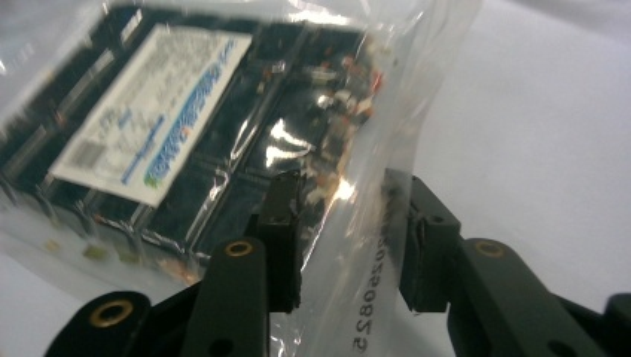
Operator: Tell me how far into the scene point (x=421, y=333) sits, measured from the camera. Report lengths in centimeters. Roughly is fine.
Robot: ~11 cm
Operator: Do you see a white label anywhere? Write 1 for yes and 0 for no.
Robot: 1
